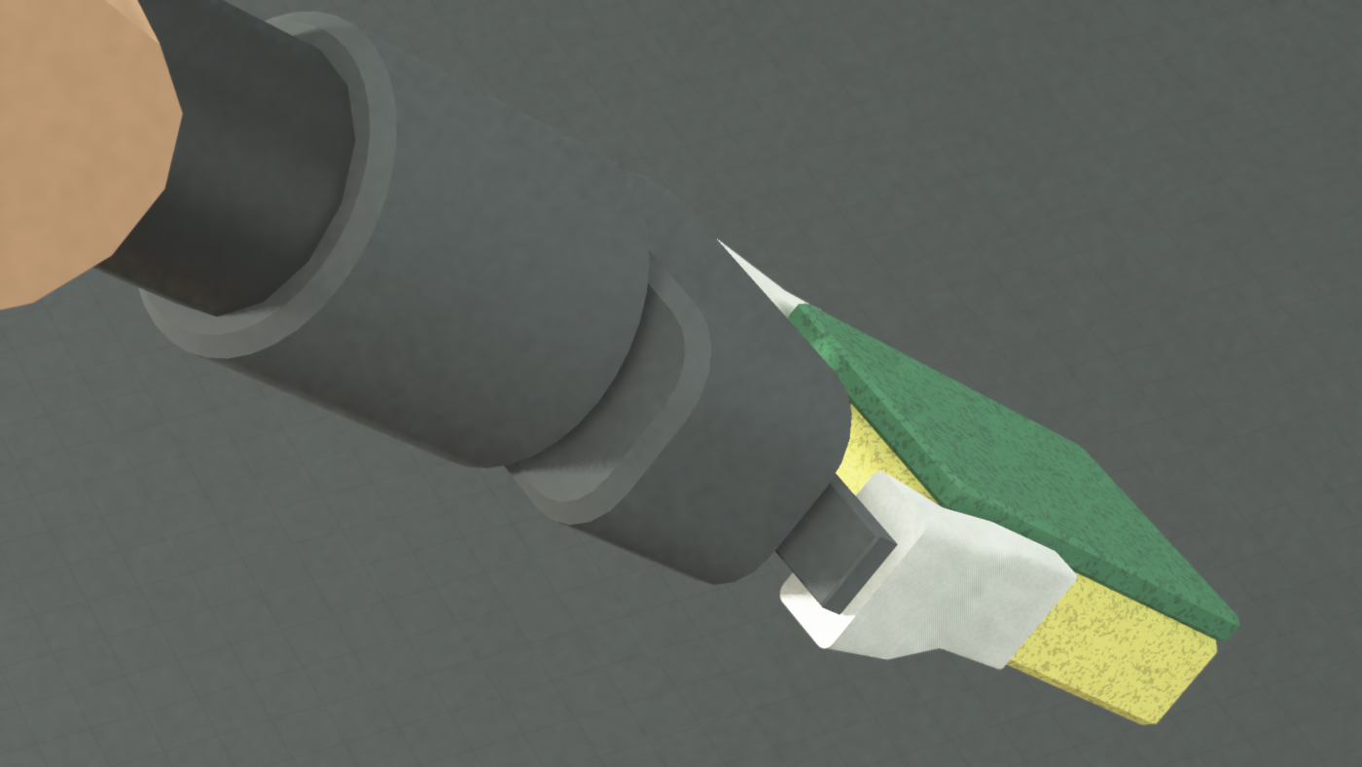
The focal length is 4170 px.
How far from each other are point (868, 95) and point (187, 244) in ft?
2.84

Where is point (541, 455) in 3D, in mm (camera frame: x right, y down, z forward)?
(-24, 12, 709)

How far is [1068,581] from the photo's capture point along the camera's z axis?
0.78m

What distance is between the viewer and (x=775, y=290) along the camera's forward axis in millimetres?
808

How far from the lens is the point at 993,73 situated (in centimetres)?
150.9

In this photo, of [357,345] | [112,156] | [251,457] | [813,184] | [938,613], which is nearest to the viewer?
[112,156]

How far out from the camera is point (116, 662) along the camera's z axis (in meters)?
1.26

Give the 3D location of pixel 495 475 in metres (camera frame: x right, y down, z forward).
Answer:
(-0.059, 0.029, 1.332)

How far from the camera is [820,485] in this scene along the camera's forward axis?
0.72 meters

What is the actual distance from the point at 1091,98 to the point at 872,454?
74.1 centimetres

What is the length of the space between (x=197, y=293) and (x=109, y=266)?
1.6 cm

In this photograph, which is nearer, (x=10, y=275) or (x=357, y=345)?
(x=10, y=275)

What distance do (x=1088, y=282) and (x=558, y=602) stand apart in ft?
0.80

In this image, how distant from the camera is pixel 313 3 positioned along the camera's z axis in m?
1.51

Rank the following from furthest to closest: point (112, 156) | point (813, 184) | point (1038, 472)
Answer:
point (813, 184) > point (1038, 472) > point (112, 156)

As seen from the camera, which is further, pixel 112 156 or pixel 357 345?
pixel 357 345

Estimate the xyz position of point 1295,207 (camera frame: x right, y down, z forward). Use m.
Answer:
(0.216, -0.062, 1.462)

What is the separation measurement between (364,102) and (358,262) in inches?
1.02

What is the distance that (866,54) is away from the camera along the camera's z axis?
1.51 metres

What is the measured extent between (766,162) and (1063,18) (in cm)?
14.6

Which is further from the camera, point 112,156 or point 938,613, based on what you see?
point 938,613

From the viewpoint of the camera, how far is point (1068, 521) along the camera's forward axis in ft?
2.62

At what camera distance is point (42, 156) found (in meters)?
0.60
